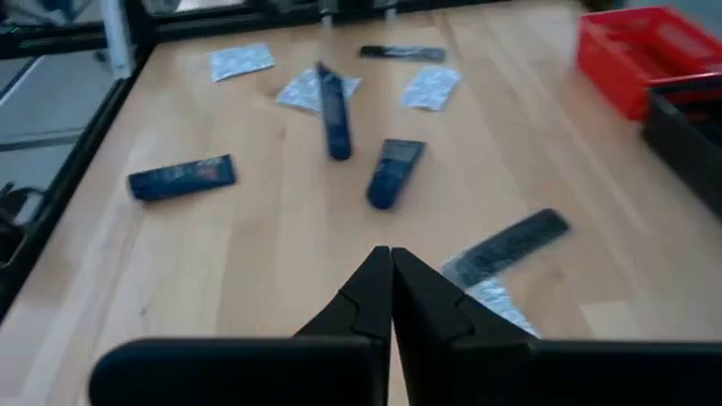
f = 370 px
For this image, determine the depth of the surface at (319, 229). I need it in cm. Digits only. 34.3
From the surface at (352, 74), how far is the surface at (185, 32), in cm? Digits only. 32.1
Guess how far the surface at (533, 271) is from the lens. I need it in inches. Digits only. 11.8
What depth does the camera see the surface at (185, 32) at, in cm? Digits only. 61.3
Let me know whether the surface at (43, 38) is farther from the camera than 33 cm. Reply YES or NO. YES.
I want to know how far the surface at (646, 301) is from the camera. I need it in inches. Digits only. 10.9
